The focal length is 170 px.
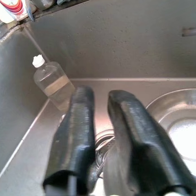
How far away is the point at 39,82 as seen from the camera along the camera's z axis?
1.235 feet

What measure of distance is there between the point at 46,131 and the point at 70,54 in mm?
220

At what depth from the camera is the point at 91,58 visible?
16.24 inches

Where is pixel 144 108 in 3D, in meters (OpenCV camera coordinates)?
(0.020, 0.004, 0.074)

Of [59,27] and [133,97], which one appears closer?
[133,97]

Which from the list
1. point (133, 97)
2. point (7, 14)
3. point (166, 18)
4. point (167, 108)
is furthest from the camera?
point (7, 14)

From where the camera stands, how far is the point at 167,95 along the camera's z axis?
0.37 meters

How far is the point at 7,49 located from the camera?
0.39 m

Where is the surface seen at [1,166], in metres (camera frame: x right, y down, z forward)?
(-0.243, 0.174, 0.398)

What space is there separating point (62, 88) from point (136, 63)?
7.23 inches

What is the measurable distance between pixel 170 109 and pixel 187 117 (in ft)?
0.13

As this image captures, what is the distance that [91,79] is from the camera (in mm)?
473

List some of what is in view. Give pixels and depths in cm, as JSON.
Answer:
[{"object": "steel plate", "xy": [189, 127], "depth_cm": 31.0}]

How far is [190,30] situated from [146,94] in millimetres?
165

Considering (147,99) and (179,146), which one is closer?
(179,146)

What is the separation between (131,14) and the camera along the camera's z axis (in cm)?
28.9

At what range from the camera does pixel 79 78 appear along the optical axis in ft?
1.61

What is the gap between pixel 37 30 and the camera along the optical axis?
41.6 centimetres
